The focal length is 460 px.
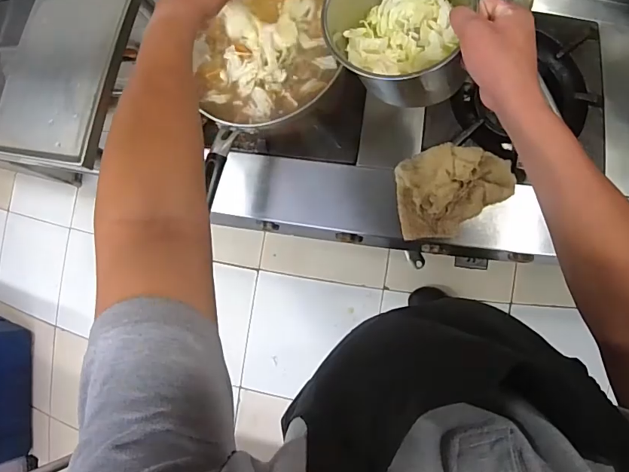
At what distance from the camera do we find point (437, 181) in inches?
24.75

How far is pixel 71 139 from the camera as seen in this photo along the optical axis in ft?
2.361

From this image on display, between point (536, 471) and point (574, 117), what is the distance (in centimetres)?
62.0

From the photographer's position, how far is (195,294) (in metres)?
0.290

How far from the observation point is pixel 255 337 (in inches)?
57.72

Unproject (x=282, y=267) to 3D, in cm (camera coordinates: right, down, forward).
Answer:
(-10.3, 10.1, 149.0)

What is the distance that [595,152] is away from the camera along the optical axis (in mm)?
630

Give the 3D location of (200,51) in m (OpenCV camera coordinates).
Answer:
(-0.189, -0.299, 0.702)

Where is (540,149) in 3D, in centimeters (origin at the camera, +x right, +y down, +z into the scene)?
(18.3, -6.4, 33.8)

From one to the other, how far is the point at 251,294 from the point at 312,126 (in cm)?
88.4

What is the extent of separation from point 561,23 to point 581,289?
52.3 centimetres

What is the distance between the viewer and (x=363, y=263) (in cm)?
143.8

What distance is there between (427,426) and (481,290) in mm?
1183

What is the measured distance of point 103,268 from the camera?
286mm

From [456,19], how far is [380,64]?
11.0 cm

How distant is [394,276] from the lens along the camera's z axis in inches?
56.51

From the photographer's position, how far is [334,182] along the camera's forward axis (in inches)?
31.67
